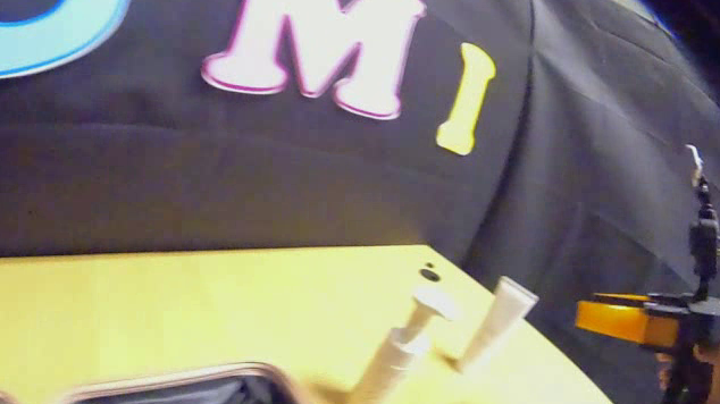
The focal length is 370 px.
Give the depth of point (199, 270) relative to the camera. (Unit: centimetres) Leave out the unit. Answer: 52.4
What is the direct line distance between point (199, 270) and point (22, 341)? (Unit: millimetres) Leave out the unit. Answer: 301
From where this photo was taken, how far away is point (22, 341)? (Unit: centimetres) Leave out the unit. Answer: 25.1
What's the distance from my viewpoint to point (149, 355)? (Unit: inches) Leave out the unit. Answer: 12.6
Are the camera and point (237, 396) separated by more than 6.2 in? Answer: yes
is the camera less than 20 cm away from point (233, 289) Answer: no
